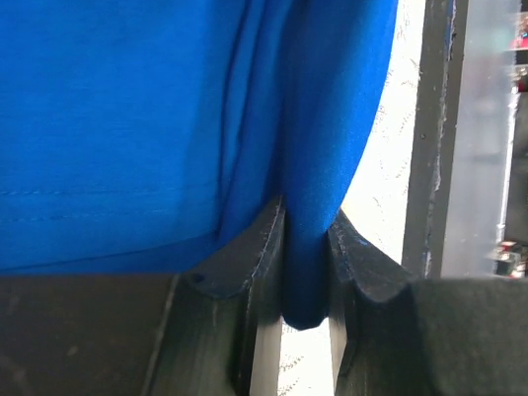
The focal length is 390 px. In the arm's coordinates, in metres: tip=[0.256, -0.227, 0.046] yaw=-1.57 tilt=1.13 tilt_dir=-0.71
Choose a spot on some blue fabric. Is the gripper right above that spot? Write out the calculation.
Blue fabric: pixel (193, 65)
Spot straight below the gripper: (248, 199)
Error right in the picture ≈ -0.029 m
Error up in the picture ≈ 0.053 m
Picture right, in the arm's axes = (cos(yaw), sin(yaw)) = (cos(-1.57), sin(-1.57)) = (0.001, -1.000)
Picture up, in the arm's axes = (-sin(yaw), cos(yaw)) = (1.000, 0.001)
Move = error right × picture right + error up × picture up = -0.029 × (0.001, -1.000) + 0.053 × (1.000, 0.001) = (0.053, 0.029) m
Target = tip + move = (0.256, -0.227) + (0.053, 0.029) = (0.309, -0.198) m
Distance to move = √(0.053² + 0.029²) = 0.060 m
Lined up (within 0.02 m)? 0.060 ≥ 0.02, so no
